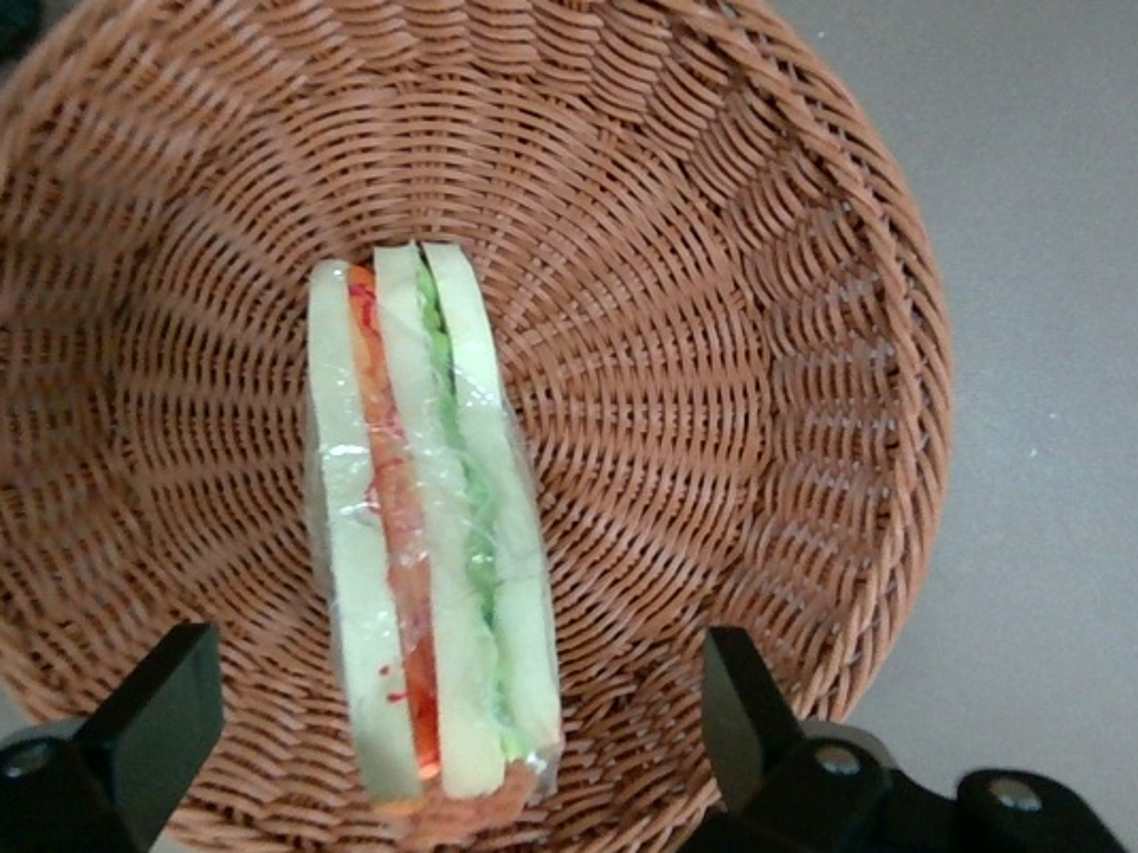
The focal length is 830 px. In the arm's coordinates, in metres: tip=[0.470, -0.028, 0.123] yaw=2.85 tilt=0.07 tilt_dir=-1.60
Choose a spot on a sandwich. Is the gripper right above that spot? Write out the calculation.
Sandwich: pixel (428, 539)
Going straight down, the gripper lands at: (473, 614)
Error right in the image ≈ -0.011 m
Error up in the image ≈ 0.015 m
Image right, in the arm's axes = (cos(yaw), sin(yaw)) = (cos(2.85), sin(2.85)) = (-0.958, 0.287)
Image up, in the arm's axes = (-sin(yaw), cos(yaw)) = (-0.287, -0.958)
Move = error right × image right + error up × image up = -0.011 × (-0.958, 0.287) + 0.015 × (-0.287, -0.958) = (0.006, -0.018) m
Goal = tip + move = (0.470, -0.028) + (0.006, -0.018) = (0.476, -0.046) m
Distance to move = √(0.006² + (-0.018)²) = 0.019 m
Lined up (within 0.02 m)? 0.019 < 0.02, so yes
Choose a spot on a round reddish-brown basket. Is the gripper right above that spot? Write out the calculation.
Round reddish-brown basket: pixel (737, 283)
Going straight down, the gripper lands at: (473, 614)
Error right in the image ≈ 0.078 m
Error up in the image ≈ 0.073 m
Image right, in the arm's axes = (cos(yaw), sin(yaw)) = (cos(2.85), sin(2.85)) = (-0.958, 0.287)
Image up, in the arm's axes = (-sin(yaw), cos(yaw)) = (-0.287, -0.958)
Move = error right × image right + error up × image up = 0.078 × (-0.958, 0.287) + 0.073 × (-0.287, -0.958) = (-0.096, -0.048) m
Goal = tip + move = (0.470, -0.028) + (-0.096, -0.048) = (0.374, -0.076) m
Distance to move = √((-0.096)² + (-0.048)²) = 0.107 m
Lined up (within 0.02 m)? 0.107 ≥ 0.02, so no
